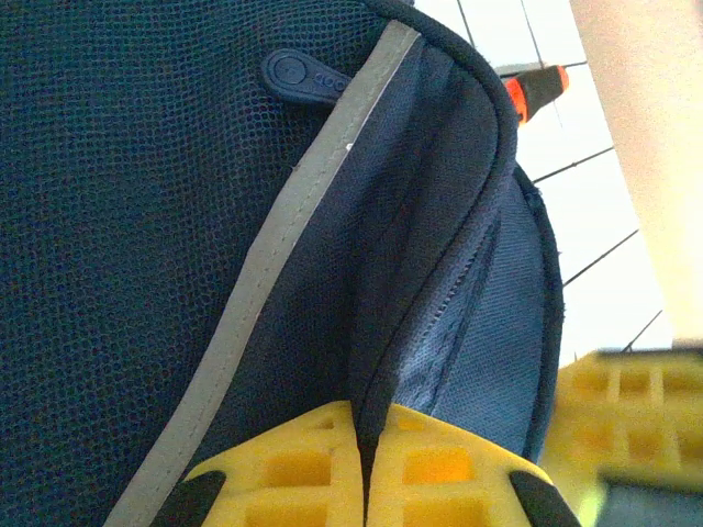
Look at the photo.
- farther from lens, pixel <558, 78> or the grey reflective strip @ <275, 253>: Pixel <558, 78>
- depth of pixel <341, 145>: 9.5 cm
- farther from camera (pixel <650, 262> vs pixel <348, 484>): Pixel <650, 262>
- pixel <174, 214> depth from viewpoint: 9.4 cm
- 3D dist the grey reflective strip @ <275, 253> to pixel <348, 484>: 4.8 cm
- depth at pixel <58, 256>: 8.4 cm
- viewer distance to pixel <104, 108>: 9.0 cm
- direct distance pixel <104, 108>–pixel <650, 262>: 58.7 cm
